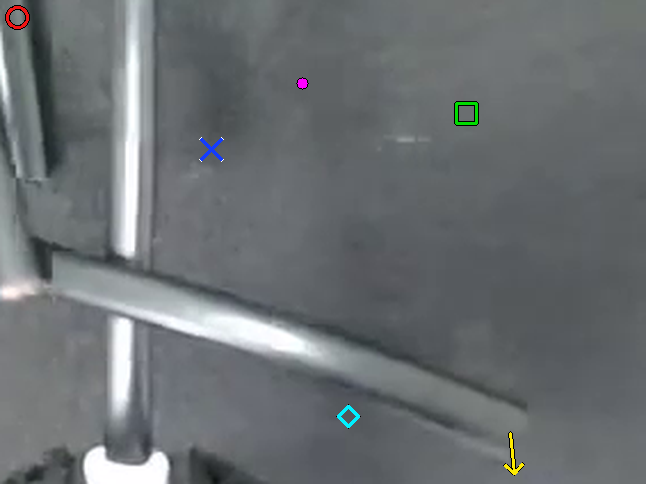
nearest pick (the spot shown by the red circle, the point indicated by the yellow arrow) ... the spot shown by the red circle
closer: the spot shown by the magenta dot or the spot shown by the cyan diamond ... the spot shown by the magenta dot
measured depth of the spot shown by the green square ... 13.4 cm
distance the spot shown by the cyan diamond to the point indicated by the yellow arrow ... 2.8 cm
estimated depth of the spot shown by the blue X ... 13.4 cm
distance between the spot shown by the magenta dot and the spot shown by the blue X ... 1.4 cm
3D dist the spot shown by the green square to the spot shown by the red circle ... 5.6 cm
